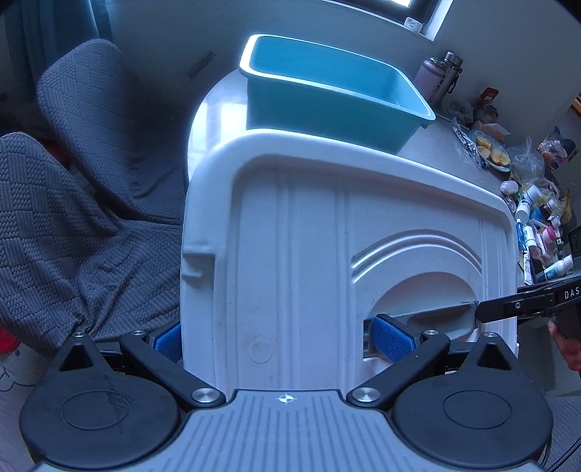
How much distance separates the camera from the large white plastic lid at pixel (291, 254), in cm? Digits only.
12.3

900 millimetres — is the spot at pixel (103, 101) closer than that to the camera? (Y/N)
Y

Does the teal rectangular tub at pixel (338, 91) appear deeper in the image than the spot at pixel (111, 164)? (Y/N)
N

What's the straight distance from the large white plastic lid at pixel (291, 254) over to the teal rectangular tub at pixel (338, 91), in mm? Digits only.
292

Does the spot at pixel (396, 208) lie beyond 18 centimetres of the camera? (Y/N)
N

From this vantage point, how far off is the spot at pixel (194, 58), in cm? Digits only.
73.0

